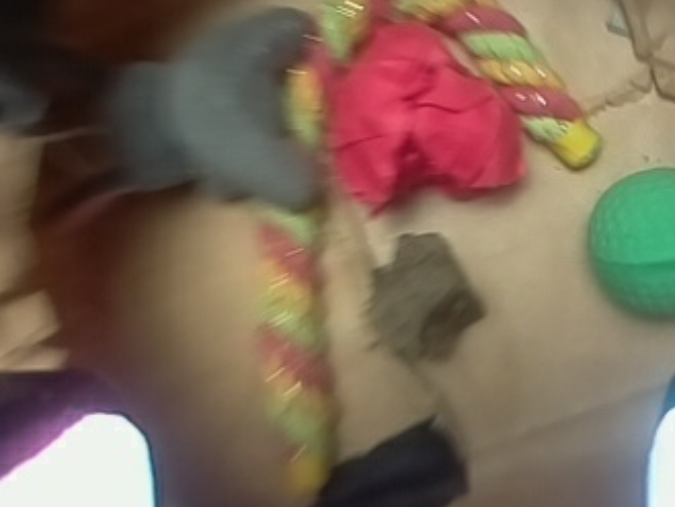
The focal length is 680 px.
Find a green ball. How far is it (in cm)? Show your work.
Position in the image: (663, 228)
Edges: (666, 169), (666, 317)
Size in pixels = 317 - 169 = 148 px
Actual size ≈ 3.8 cm
Distance from the camera = focal length * actual size / size in pixels = 680 * 3.8 / 148 = 17.5 cm
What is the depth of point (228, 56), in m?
0.185
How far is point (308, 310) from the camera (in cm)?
19.8
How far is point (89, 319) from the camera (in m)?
0.198
